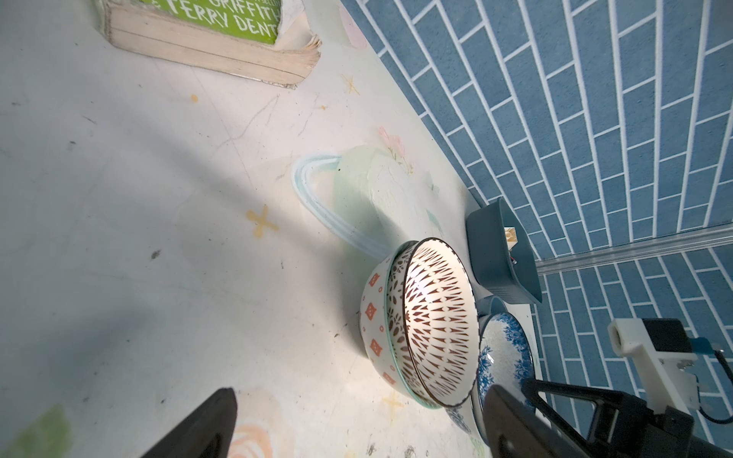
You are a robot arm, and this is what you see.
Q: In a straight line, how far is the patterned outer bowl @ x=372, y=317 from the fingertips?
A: 8 centimetres
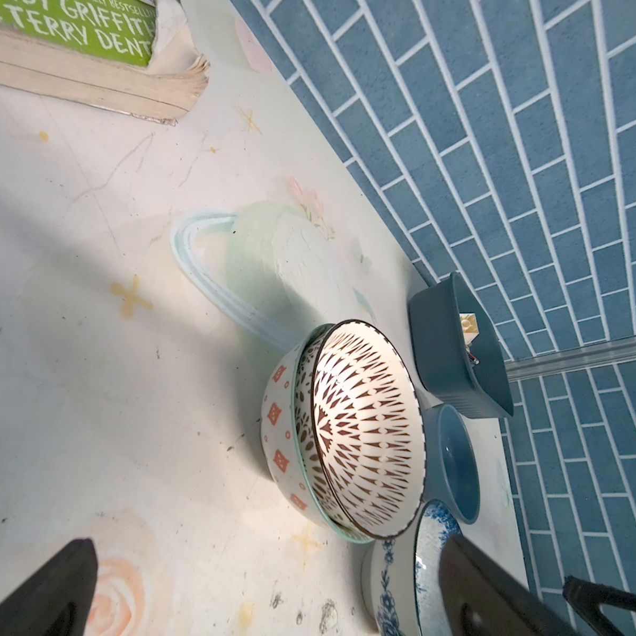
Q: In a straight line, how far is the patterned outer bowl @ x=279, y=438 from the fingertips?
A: 9 centimetres
